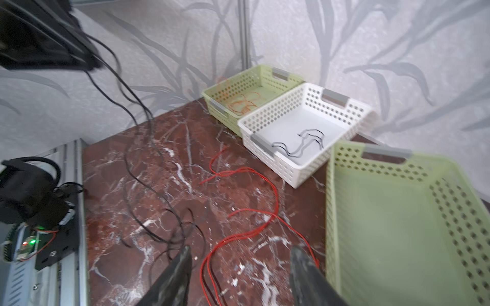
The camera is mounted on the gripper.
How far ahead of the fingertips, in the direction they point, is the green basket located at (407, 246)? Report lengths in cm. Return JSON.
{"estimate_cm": 13.8}
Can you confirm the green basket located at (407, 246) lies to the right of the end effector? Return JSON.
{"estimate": true}
